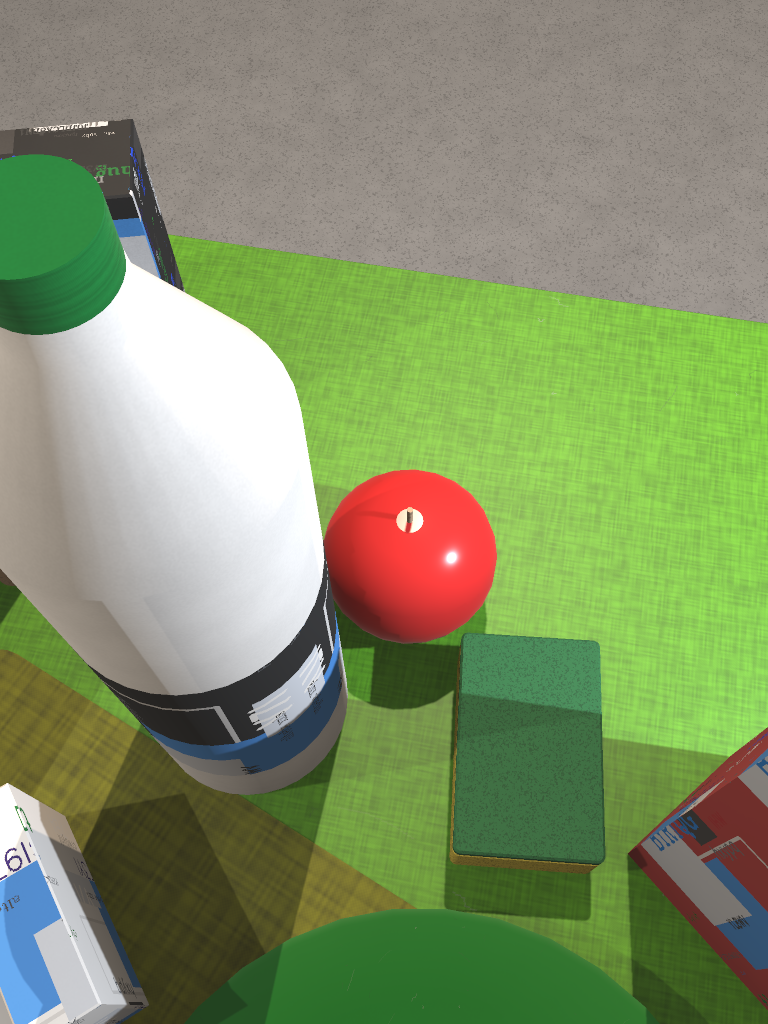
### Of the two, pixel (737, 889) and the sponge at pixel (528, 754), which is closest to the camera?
pixel (737, 889)

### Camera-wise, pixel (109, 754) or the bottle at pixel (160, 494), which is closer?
the bottle at pixel (160, 494)

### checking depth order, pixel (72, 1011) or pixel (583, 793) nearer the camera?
pixel (72, 1011)

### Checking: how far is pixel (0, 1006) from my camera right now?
about 39.3 centimeters

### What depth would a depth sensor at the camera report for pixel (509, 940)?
about 39.1 centimeters

